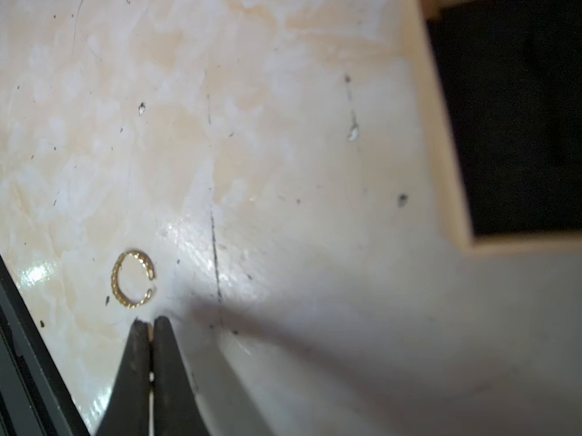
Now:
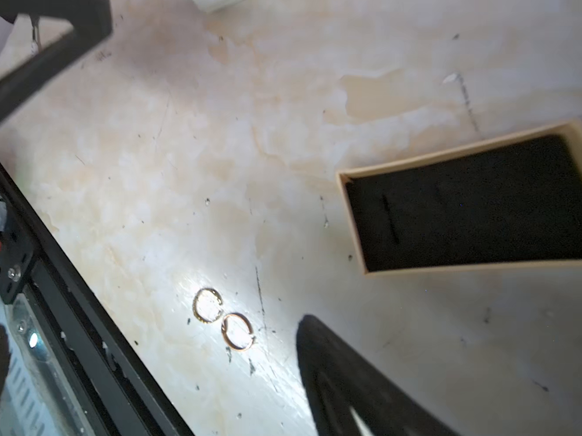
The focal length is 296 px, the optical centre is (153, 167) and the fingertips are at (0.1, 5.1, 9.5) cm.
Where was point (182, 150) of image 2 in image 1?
[110, 28]
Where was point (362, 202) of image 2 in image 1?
[467, 64]
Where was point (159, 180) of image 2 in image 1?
[77, 82]
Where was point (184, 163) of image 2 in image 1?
[112, 48]
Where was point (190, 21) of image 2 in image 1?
out of view
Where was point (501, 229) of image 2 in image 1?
out of view
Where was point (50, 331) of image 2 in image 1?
out of view
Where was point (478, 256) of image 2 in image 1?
out of view
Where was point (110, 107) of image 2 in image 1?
out of view
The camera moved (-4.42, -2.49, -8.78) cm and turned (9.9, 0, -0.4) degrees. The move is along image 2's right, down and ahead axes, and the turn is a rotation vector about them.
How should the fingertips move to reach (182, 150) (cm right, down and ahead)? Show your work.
In image 1: (110, 28)
Lens distortion: small
With the camera's turn undone = (110, 28) rotated by (-9.9, 0, 0.4) degrees = (113, 86)
Parallax in x = 113 − 182 = -69 px
Pixels from centre = 113 − 153 = -40 px
Depth = (focal length × move right − pixels from centre × move ahead) / parallax = (296 × (-4.42) − (-40) × (-8.78)) / (-69) = (-1308.32 − 351.2) / (-69) = -1659.52 / (-69) = 24.1 cm
Right of the camera ≈ 2.4 cm
Down from the camera ≈ -1.2 cm
From the fingertips = (right, down, depth) − fingertips = (2.4, -1.2, 24.1) − (0.1, 5.1, 9.5) = (2.3, -6.3, 14.6) cm
If I closed now, would that point be between the fingertips? no
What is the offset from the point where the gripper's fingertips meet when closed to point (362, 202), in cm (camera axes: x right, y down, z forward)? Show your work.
In image 1: (467, 64)
Lens distortion: small
With the camera's turn undone = (467, 64) rotated by (-9.9, 0, 0.4) degrees = (454, 121)
Parallax in x = 454 − 362 = 92 px
Pixels from centre = 454 − 153 = 301 px
Depth = (focal length × move right − pixels from centre × move ahead) / parallax = (296 × (-4.42) − 301 × (-8.78)) / 92 = (-1308.32 − (-2642.78)) / 92 = 1334.46 / 92 = 14.5 cm
Right of the camera = (x − centre x) × depth / focal length = (362 − 153) × 14.5 / 296 = 10.2 cm
Down from the camera = (y − centre y) × depth / focal length = (202 − 167) × 14.5 / 296 = 1.7 cm
From the fingertips = (right, down, depth) − fingertips = (10.2, 1.7, 14.5) − (0.1, 5.1, 9.5) = (10.1, -3.4, 5.0) cm
If I closed now, would that point be between the fingertips? no
